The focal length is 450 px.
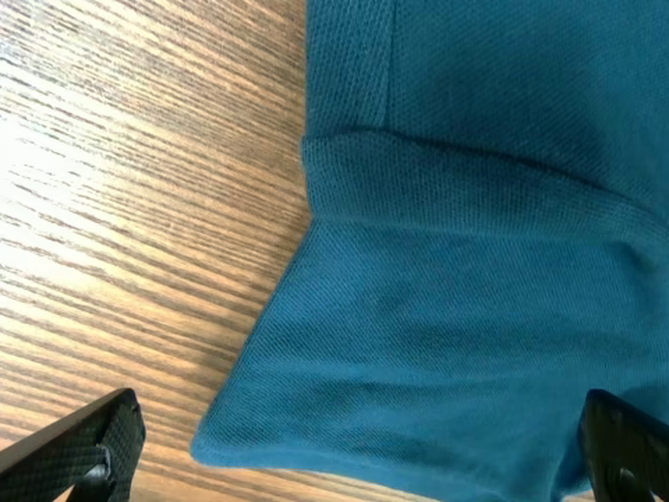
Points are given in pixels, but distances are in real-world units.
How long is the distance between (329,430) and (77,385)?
8.7 centimetres

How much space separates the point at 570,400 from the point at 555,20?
0.148 metres

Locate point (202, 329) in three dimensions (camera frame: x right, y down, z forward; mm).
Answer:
(-41, 25, 146)

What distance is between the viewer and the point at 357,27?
0.099 m

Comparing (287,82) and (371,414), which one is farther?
(371,414)

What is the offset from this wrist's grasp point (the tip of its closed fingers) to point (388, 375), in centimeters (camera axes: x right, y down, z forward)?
(1.3, 1.0, 6.2)

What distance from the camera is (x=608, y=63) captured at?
4.29 inches

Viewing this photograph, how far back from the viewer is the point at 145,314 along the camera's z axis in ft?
0.461

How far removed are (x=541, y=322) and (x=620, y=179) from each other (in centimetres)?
5.5

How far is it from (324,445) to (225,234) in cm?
9.2

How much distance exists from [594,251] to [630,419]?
0.250ft

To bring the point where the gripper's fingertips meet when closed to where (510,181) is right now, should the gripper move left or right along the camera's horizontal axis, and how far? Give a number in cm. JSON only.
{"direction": "right", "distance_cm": 4.1}

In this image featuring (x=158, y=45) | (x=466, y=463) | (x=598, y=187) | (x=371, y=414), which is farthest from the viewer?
(x=466, y=463)

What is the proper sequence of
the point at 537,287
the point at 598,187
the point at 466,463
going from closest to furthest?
the point at 598,187, the point at 537,287, the point at 466,463

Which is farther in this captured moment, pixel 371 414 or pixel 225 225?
pixel 371 414

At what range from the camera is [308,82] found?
4.10 inches

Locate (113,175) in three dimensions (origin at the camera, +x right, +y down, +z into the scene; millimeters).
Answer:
(-55, -19, 116)

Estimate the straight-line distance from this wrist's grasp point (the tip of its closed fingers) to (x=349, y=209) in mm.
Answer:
51

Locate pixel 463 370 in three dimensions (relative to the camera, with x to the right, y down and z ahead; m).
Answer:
(0.046, 0.043, 0.159)

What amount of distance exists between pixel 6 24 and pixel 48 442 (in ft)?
0.273

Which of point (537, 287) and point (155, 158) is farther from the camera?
point (537, 287)

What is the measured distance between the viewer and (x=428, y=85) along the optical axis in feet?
0.352

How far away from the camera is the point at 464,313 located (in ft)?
0.481

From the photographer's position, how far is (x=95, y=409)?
84 mm

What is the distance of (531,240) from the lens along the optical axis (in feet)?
0.438

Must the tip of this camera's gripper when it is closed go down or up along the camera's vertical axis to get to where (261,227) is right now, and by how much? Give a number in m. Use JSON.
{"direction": "up", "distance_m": 0.040}

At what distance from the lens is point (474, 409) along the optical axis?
0.176m
